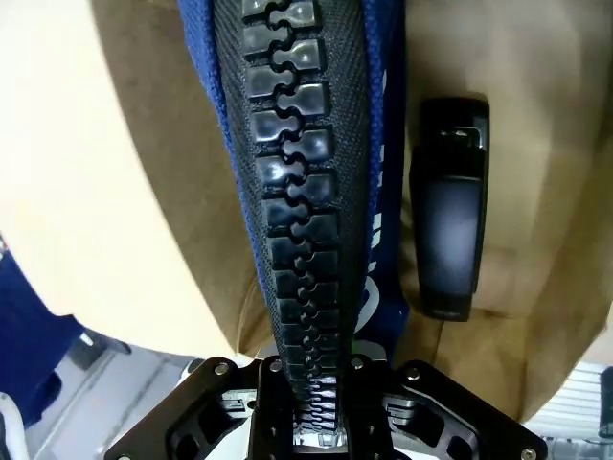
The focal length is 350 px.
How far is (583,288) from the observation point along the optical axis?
0.115 metres

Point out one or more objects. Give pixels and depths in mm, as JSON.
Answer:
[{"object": "black stapler", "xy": [450, 241], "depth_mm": 137}, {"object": "navy zip pencil case", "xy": [288, 144], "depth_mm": 60}]

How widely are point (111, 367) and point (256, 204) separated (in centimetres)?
388.0

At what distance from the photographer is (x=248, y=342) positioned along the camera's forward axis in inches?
8.55

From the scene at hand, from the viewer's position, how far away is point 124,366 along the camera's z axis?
3.087m

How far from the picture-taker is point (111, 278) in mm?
191

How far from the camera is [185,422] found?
0.089m

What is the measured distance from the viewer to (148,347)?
0.239m

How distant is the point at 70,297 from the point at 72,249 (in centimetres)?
6.8

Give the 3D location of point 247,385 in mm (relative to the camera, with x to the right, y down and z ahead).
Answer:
(-19, 48, 104)

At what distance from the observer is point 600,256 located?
0.104 metres

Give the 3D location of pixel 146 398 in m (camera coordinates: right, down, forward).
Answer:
(-1.541, 1.543, 2.863)

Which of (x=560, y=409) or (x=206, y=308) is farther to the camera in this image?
(x=560, y=409)

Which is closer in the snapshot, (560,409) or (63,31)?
(63,31)

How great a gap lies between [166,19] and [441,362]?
236 mm

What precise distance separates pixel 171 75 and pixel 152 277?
10.6 cm

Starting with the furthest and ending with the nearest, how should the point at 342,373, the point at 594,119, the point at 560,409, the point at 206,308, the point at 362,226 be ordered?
the point at 560,409 > the point at 206,308 > the point at 594,119 > the point at 342,373 > the point at 362,226

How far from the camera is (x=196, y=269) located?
0.173 meters
